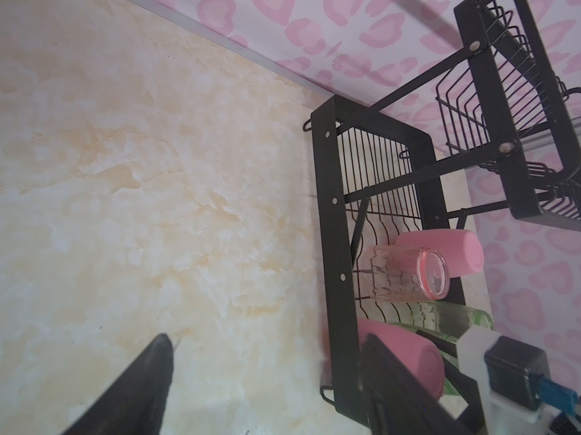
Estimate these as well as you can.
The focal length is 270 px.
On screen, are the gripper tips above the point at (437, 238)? No.
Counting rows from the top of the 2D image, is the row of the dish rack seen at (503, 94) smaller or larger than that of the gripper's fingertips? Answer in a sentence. The row number is smaller for the dish rack seen at (503, 94).
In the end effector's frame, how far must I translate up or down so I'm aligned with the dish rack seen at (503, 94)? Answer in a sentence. In the gripper frame, the vertical correction needed to align with the dish rack seen at (503, 94) is 6.0 cm up.
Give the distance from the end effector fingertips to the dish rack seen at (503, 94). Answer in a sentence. Measured from the fingertips, the dish rack is 27.6 cm away.
